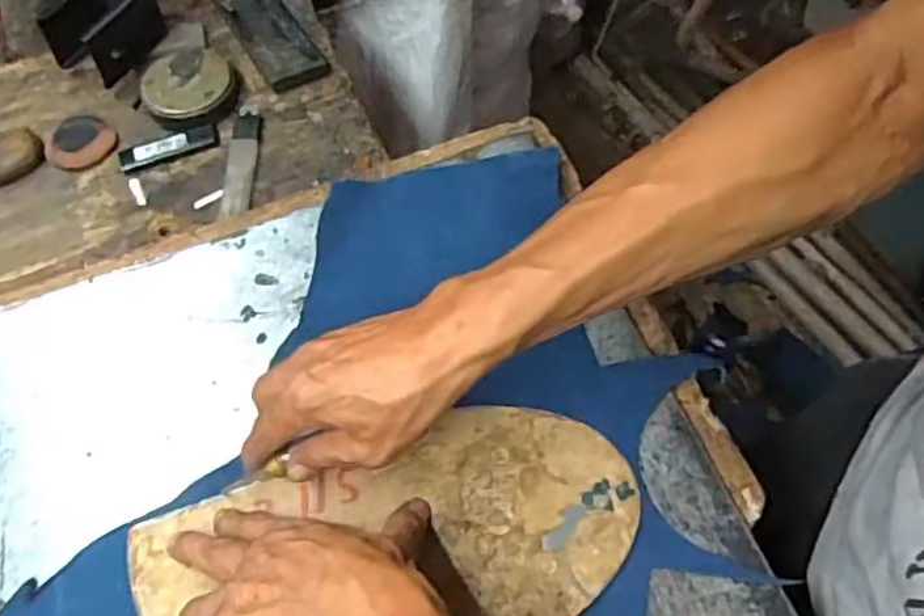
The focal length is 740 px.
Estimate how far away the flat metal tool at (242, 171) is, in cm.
59.1
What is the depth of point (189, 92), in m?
0.612
